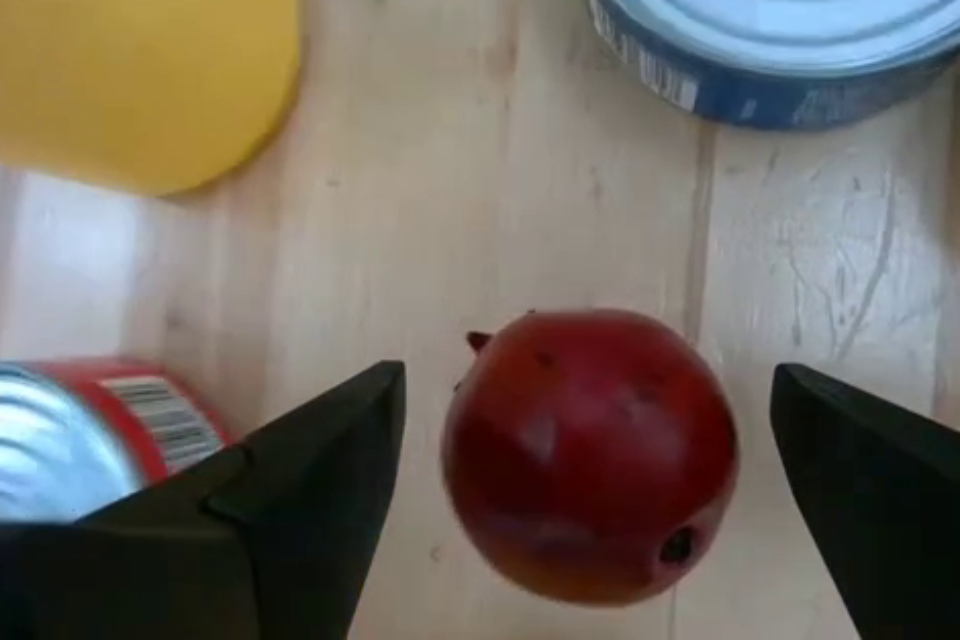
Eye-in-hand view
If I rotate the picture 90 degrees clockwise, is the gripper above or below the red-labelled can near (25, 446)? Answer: below
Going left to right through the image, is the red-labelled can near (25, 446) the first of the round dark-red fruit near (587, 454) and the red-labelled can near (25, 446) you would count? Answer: yes
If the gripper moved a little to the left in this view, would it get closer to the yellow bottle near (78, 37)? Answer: yes
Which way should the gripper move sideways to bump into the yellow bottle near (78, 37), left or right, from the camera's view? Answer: left
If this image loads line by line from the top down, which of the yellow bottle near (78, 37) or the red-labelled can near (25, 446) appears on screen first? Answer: the yellow bottle
